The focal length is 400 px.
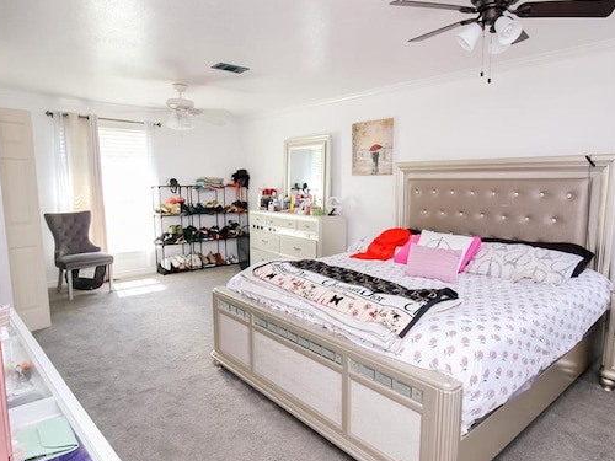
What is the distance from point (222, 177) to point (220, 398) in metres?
4.76

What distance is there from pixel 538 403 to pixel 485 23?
207 centimetres

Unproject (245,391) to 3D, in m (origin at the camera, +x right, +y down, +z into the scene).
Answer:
(-0.42, 1.09, 2.72)

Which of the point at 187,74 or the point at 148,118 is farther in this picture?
the point at 148,118

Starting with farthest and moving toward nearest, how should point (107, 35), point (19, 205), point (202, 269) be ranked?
point (202, 269) → point (19, 205) → point (107, 35)

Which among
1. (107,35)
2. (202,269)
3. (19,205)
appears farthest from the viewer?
(202,269)

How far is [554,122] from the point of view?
3.18 m

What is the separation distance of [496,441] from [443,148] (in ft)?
9.03

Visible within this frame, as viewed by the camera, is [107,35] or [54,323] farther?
[54,323]

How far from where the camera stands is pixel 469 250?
315 cm

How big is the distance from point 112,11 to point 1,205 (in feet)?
6.65

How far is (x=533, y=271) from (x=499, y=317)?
0.99m

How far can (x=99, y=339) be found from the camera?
11.9 feet

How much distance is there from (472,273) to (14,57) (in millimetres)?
4150

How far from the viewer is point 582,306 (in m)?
2.41

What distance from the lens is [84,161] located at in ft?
17.7

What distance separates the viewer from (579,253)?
2846 mm

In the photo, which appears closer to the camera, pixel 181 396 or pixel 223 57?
pixel 181 396

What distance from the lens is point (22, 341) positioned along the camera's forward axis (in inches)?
73.7

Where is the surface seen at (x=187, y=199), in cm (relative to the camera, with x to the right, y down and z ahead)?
(-191, -48, 654)

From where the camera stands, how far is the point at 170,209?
20.3 feet

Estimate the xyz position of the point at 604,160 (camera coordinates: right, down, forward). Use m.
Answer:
(2.15, -0.51, 2.86)

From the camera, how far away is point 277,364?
2.45 metres
